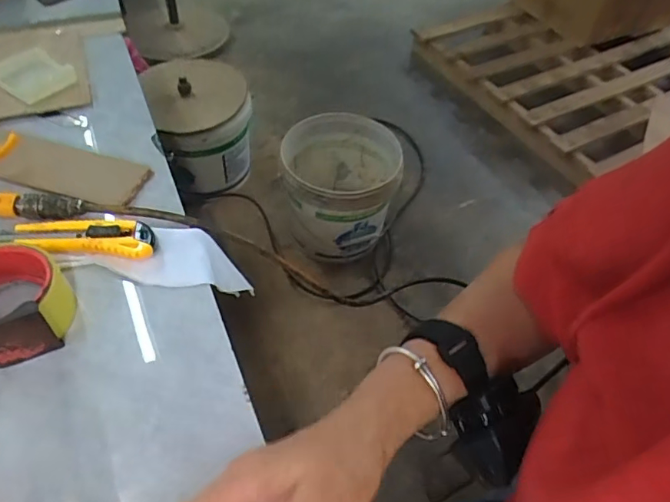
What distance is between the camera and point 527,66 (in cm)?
204.4

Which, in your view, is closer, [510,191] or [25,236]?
[25,236]

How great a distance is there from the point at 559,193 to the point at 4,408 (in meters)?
1.644

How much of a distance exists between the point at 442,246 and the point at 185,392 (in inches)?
47.84

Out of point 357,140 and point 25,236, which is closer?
point 25,236

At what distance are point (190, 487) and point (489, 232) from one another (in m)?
1.342

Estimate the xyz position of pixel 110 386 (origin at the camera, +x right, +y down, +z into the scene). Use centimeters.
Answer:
(-17.8, 10.7, 39.9)

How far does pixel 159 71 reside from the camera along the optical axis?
1.305m

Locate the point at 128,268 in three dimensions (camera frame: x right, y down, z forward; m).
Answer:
(-0.189, 0.016, 0.462)

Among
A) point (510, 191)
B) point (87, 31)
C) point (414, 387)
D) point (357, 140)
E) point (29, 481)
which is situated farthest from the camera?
point (510, 191)

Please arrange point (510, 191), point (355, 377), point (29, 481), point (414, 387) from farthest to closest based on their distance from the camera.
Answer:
point (510, 191)
point (355, 377)
point (29, 481)
point (414, 387)

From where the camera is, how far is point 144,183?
54.0 cm

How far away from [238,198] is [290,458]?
1316 mm

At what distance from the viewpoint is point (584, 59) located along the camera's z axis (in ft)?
6.998

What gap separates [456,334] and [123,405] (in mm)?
260

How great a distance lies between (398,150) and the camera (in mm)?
1328

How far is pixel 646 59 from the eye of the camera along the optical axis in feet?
7.156

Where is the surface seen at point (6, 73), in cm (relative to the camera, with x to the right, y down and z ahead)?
(-40.1, -21.7, 61.4)

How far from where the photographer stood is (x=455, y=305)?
1.136 ft

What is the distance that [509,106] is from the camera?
1.860 metres

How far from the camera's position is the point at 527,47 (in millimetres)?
2170

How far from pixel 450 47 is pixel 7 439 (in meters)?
2.140
